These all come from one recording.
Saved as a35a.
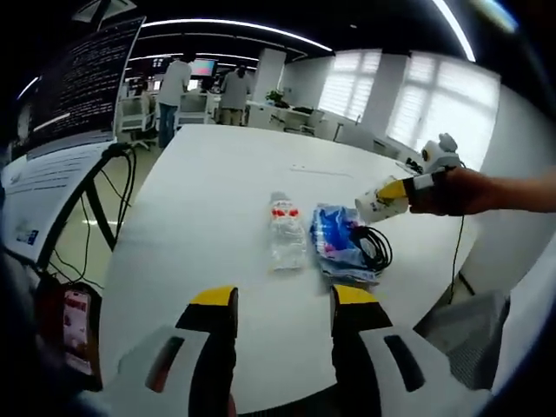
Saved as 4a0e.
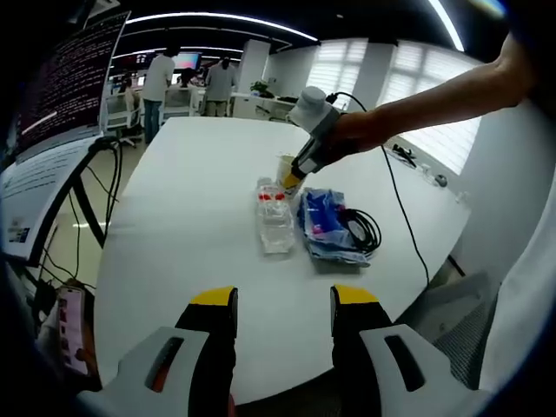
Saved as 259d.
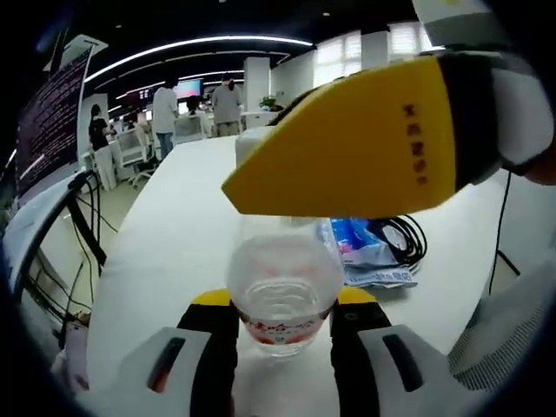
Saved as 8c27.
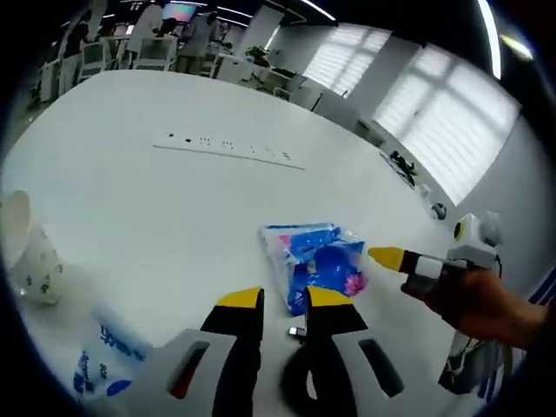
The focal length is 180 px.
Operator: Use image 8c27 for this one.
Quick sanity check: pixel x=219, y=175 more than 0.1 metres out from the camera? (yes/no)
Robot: Yes.
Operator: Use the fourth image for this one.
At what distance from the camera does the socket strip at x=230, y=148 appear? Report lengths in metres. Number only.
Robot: 0.314
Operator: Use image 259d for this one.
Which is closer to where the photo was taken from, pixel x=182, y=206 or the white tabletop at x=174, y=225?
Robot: white tabletop at x=174, y=225
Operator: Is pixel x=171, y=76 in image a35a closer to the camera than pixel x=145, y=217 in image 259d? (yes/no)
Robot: No.
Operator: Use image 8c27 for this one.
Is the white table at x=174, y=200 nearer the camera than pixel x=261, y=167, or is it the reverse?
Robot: white table at x=174, y=200
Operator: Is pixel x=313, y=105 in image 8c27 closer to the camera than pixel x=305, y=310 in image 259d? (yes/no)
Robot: No.
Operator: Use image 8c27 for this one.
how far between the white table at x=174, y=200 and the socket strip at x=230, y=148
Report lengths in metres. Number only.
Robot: 0.163
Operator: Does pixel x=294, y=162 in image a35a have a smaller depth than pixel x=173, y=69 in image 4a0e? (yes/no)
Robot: Yes.
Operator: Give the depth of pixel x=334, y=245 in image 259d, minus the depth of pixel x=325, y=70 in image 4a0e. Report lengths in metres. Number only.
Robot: -3.333
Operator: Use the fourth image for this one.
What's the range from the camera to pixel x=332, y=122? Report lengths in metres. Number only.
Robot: 1.017
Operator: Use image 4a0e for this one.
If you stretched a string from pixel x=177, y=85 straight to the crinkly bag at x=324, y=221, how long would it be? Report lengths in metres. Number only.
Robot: 2.785
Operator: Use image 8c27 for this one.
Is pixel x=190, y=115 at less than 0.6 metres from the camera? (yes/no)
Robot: Yes.
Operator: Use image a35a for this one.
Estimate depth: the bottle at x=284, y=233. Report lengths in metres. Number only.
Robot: 0.295
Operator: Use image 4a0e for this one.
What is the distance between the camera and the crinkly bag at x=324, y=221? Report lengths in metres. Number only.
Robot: 0.333
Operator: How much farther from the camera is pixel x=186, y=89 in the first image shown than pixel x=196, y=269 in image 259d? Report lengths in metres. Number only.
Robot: 1.819
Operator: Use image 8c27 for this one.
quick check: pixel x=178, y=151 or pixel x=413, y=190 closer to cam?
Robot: pixel x=178, y=151
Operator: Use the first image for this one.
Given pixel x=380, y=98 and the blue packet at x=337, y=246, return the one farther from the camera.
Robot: pixel x=380, y=98
